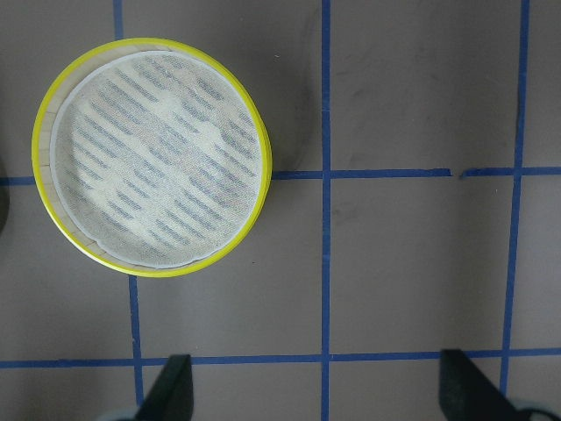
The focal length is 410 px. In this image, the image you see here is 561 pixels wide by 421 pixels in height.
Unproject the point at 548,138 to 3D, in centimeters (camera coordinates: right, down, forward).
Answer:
(32.2, -8.5, 49.5)

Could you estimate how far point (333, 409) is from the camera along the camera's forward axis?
1.770 ft

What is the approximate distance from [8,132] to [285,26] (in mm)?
354

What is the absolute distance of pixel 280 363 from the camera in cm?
52.9

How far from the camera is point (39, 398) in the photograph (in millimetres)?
531

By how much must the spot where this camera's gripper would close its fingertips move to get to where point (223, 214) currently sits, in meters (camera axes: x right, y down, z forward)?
(-0.075, -0.053, 0.253)

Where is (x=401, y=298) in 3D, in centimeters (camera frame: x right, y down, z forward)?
(14.9, 11.7, 52.0)

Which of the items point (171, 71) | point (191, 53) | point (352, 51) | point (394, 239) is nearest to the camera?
point (191, 53)

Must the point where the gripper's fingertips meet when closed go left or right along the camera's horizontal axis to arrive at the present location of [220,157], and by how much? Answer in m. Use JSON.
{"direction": "left", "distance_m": 0.076}

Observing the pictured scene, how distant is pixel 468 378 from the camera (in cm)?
12.3

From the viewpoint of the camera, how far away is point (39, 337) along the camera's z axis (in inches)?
20.45

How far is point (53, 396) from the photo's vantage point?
531 millimetres

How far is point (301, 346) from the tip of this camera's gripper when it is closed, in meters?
0.386

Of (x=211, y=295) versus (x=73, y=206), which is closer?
(x=73, y=206)

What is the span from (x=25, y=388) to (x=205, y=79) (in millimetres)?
468

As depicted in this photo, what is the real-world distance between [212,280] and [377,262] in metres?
0.210

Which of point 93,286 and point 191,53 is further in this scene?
point 93,286

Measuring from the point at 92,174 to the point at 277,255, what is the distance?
0.756 feet

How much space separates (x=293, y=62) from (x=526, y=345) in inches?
18.56

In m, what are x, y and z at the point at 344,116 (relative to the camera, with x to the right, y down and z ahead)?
(0.070, -0.110, 0.487)

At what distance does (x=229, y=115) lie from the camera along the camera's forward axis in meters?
0.398

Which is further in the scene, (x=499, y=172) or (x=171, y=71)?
(x=499, y=172)

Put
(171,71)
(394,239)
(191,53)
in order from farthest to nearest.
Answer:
(394,239)
(171,71)
(191,53)

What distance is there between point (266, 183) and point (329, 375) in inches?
11.68

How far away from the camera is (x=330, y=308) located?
20.48 inches

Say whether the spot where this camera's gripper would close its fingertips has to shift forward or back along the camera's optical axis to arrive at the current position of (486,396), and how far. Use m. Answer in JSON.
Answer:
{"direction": "back", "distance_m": 0.047}

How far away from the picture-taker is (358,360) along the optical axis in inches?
20.88
